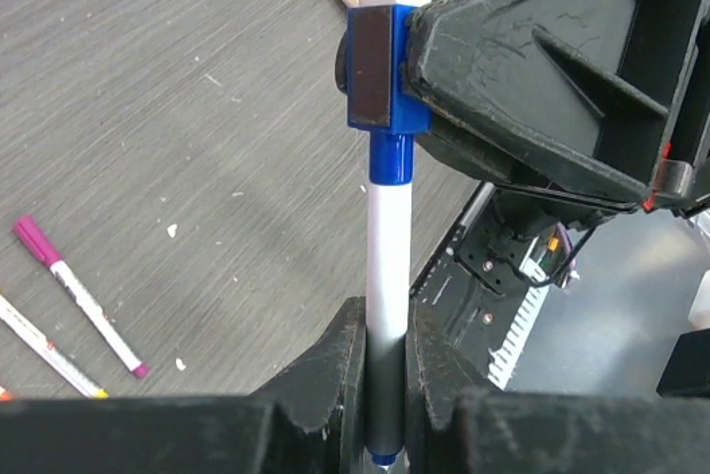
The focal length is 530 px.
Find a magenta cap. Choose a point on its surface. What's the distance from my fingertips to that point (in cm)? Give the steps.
Where the fingertips would meet: pixel (381, 308), depth ≈ 14.9 cm
Magenta cap: pixel (31, 236), depth ≈ 36.2 cm
Ahead = object depth - fingertip depth = 36.2 - 14.9 = 21.3 cm
Right of the fingertips ≈ -24.6 cm
Down from the fingertips ≈ -2.5 cm
Distance = √(ahead² + right² + down²) = √(21.3² + (-24.6)² + (-2.5)²) = 32.6 cm
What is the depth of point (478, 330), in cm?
53.0
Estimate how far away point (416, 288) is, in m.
0.518
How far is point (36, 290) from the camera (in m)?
0.362
